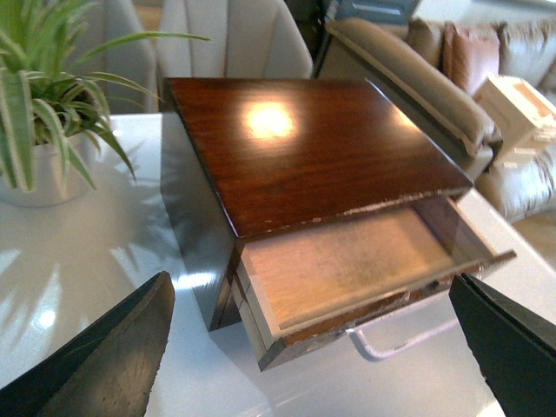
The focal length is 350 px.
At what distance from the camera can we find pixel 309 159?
407 millimetres

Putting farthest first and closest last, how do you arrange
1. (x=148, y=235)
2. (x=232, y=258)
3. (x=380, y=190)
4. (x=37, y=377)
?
(x=148, y=235) > (x=380, y=190) > (x=232, y=258) > (x=37, y=377)

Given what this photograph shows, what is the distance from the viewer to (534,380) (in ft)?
0.239

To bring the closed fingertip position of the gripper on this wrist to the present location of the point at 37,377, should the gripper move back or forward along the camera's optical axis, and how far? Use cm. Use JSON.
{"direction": "back", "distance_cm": 4.1}

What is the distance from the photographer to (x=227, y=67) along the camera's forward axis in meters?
1.068

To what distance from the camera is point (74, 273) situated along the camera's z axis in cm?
46.4

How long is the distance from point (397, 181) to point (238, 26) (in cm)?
80.5

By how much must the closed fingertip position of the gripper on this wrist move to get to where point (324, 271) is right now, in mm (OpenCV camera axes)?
(44, 49, 301)

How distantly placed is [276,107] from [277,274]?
0.742 feet

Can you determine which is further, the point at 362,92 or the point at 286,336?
the point at 362,92

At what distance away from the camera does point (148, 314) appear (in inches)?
3.26

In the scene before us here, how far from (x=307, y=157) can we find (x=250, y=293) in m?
0.174

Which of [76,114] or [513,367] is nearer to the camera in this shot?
[513,367]

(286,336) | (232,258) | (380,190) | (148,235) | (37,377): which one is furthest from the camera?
(148,235)

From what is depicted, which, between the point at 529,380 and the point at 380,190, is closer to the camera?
the point at 529,380

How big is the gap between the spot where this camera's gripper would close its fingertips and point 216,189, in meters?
0.248

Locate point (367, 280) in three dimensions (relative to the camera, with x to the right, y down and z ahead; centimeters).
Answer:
(10.8, 8.0, 41.1)

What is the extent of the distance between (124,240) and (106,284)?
0.251ft

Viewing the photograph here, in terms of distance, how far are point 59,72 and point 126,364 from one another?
0.478m

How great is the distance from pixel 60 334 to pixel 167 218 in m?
0.220

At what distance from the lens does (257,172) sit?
367 mm

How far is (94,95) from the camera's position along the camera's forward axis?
442 millimetres

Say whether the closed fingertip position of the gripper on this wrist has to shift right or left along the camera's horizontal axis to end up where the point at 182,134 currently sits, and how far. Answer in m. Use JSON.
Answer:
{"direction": "left", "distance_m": 0.119}

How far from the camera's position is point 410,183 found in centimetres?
42.7

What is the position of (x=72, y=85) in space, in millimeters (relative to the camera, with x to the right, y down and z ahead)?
(-258, -161, 433)

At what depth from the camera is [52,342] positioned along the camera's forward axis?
40.2 cm

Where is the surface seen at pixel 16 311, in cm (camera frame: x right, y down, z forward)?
(-31.5, 11.9, 41.4)
